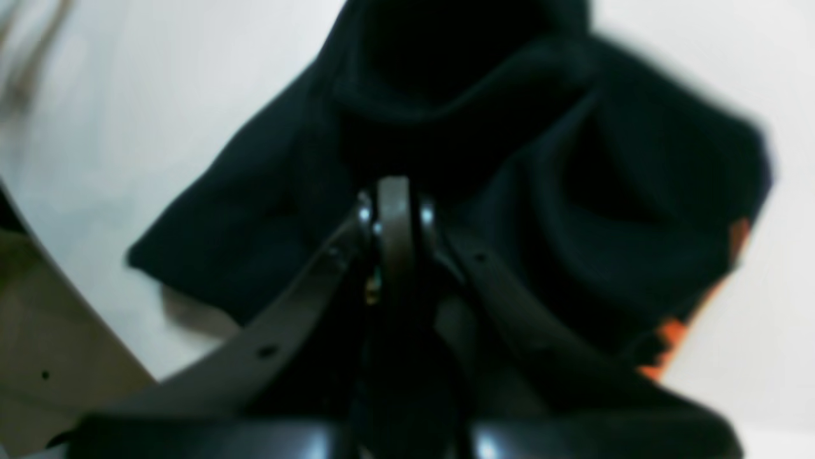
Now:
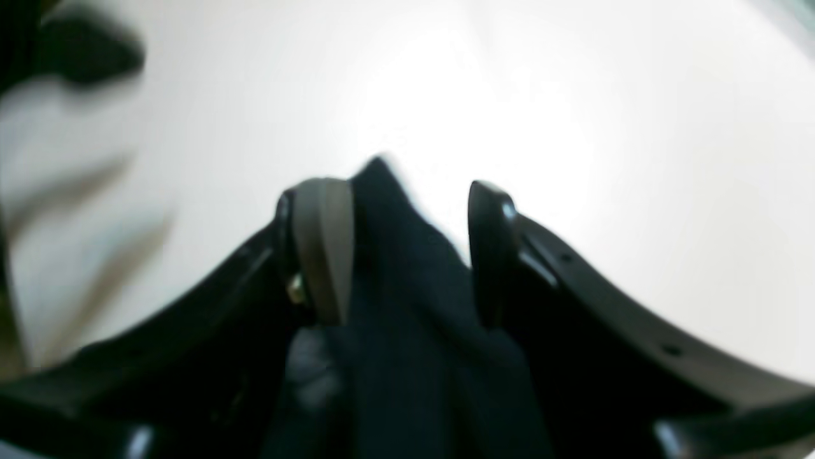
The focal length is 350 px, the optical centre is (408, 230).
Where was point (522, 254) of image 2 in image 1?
on the gripper
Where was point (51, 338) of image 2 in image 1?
[24, 168]
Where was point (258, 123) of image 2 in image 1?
out of view
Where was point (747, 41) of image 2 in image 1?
out of view
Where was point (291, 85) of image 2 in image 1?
out of view
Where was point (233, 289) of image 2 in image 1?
on the gripper
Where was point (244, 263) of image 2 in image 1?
on the gripper
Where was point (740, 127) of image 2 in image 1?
out of view
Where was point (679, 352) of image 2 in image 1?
on the gripper
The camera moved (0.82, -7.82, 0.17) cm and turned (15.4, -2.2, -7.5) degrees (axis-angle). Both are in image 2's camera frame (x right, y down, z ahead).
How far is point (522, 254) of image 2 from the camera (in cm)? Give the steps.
Same point in image 1: it moves with the camera, so can't triangulate
Depth by eye ≈ 8.1 cm
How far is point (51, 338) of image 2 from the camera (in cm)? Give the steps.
Same point in image 1: (24, 168)
Lens distortion: too large to triangulate
Depth by eye ≈ 21.9 cm
